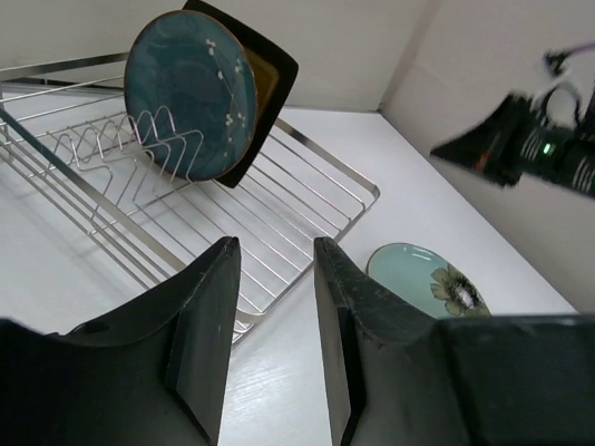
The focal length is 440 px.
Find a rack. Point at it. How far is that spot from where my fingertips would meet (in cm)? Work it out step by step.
Where the fingertips would meet: at (274, 243), depth ≈ 14.9 cm
Rack: at (67, 136), depth ≈ 59.3 cm
Forward = object depth - fingertip depth = 59.3 - 14.9 = 44.4 cm
Right of the fingertips ≈ -30.2 cm
Down from the fingertips ≈ -9.7 cm
Total distance = √(forward² + right² + down²) = √(44.4² + (-30.2)² + (-9.7)²) = 54.6 cm
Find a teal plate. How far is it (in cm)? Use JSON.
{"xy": [416, 273], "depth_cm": 65.0}
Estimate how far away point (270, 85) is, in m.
0.553
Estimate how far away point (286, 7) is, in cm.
79.1
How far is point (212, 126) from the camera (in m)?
0.535
